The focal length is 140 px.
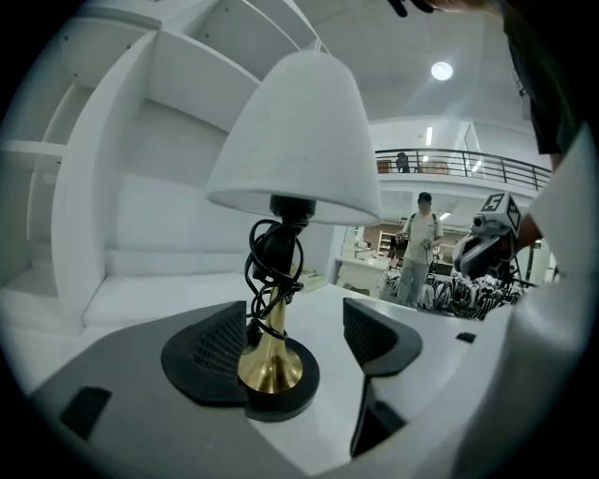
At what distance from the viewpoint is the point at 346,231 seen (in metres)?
1.36

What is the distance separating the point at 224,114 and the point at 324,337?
0.62 m

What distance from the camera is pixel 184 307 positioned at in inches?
8.36

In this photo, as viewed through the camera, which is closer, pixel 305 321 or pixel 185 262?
pixel 305 321

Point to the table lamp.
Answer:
[292, 140]

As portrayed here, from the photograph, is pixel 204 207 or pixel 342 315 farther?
pixel 204 207

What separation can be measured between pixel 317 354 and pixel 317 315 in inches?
4.74

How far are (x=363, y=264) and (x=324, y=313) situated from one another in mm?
958

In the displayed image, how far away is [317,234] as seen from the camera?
606 mm

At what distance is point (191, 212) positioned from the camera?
364mm

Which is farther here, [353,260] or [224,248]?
[353,260]

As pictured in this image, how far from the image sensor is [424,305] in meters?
1.56

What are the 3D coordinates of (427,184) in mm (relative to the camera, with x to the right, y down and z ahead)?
(3277, -1361, 2750)

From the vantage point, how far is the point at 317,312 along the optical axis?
1.055ft

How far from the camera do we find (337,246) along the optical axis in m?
1.25

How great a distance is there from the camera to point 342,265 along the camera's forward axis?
1255 mm

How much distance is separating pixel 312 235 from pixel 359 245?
45.37 inches

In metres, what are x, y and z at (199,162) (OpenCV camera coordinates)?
(-0.310, -0.237, 0.357)
